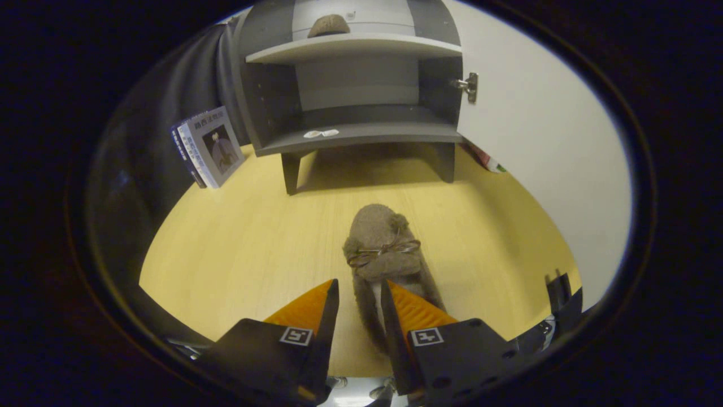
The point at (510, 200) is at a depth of 12.0 in.
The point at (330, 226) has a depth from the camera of 11.3 in.
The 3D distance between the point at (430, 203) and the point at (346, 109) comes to 13.4 in.
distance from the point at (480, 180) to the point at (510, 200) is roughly 3.5 in
